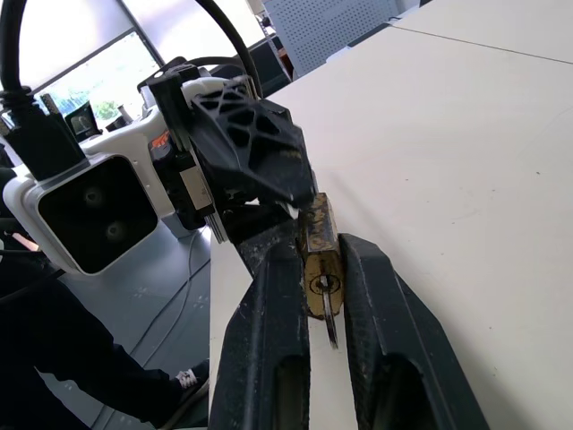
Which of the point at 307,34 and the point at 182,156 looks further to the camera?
the point at 307,34

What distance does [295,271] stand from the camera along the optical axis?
0.245 ft

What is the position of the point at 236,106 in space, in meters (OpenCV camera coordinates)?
(-0.016, -0.039, 0.124)

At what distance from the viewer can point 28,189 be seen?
13.5 centimetres

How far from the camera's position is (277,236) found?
16.1 cm

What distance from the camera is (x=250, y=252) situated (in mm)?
159

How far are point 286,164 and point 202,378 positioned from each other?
3.614 ft

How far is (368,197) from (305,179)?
0.222 m

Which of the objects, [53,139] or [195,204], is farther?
[195,204]

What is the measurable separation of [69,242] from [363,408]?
12.9cm

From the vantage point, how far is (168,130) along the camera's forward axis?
0.490ft

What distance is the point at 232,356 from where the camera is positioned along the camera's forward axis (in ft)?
0.201

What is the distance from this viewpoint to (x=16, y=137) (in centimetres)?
12.6

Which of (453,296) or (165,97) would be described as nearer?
(165,97)

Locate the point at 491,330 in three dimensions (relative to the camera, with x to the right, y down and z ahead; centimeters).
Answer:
(11.0, 6.0, 18.2)

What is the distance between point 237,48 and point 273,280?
0.425 ft

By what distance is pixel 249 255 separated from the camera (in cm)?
15.9

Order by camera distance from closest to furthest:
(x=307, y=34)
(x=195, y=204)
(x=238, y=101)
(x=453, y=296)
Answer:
(x=238, y=101), (x=195, y=204), (x=453, y=296), (x=307, y=34)

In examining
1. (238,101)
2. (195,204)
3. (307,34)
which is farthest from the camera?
(307,34)

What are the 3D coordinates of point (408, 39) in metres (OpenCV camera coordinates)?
(0.191, -0.265, 0.526)

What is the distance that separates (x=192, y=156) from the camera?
5.98 inches

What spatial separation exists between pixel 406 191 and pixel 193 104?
20.1cm

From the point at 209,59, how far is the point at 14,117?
9.5 cm
